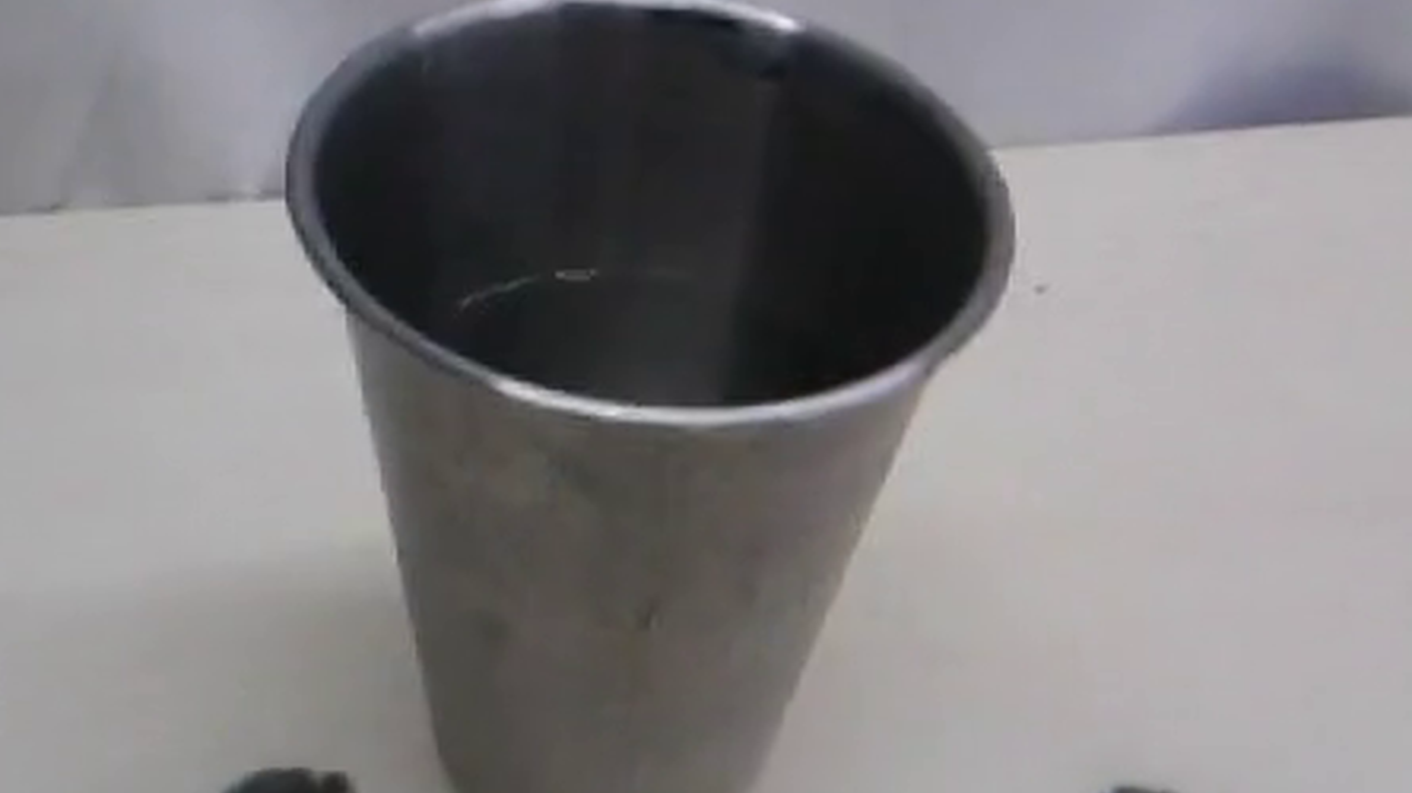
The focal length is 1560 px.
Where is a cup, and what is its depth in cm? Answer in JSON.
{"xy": [655, 252], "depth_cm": 24.5}
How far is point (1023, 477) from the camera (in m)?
0.35
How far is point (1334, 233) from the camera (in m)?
0.42
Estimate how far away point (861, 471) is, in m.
0.19
